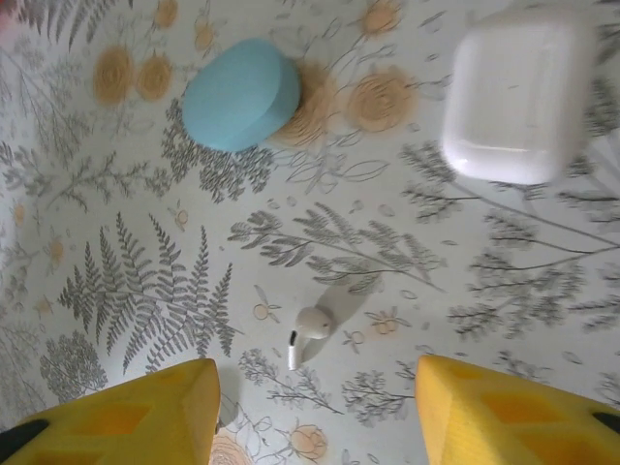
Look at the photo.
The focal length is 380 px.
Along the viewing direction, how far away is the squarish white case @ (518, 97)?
Looks like 12.4 cm.

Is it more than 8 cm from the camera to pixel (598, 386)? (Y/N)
Y

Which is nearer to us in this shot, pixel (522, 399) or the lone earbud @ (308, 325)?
Pretty sure it's pixel (522, 399).

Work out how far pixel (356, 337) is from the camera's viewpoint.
I'd estimate 16.9 cm.

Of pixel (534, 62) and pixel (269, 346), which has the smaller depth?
pixel (534, 62)

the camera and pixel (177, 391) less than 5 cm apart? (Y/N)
N

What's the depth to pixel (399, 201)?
Close to 16.2 cm.

